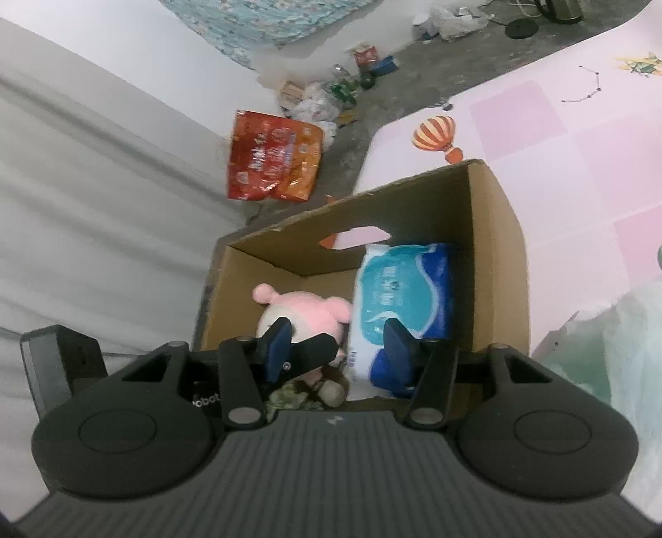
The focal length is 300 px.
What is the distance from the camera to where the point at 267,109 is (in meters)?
1.51

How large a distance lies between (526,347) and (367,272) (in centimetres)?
15.0

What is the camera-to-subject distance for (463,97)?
344 millimetres

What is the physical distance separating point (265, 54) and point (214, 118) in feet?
1.66

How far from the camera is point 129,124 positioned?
1.08 metres

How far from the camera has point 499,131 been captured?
28.8cm

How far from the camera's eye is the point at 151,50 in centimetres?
100.4

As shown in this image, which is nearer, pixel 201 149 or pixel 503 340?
pixel 503 340

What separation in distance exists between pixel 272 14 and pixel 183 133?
728 millimetres

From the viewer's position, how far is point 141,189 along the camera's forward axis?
1179 millimetres

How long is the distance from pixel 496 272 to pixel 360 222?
0.14 metres

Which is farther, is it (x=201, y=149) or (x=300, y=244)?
(x=201, y=149)

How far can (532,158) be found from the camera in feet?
0.82

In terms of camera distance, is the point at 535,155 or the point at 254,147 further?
the point at 254,147

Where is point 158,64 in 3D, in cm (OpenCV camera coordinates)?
(-78.9, -83.7, 102.8)

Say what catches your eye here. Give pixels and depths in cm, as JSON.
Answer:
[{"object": "cardboard box", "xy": [503, 265], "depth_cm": 14.8}]

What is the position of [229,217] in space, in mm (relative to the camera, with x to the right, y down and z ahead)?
(-544, -173, 1526)

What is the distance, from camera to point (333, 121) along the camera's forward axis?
1.47m
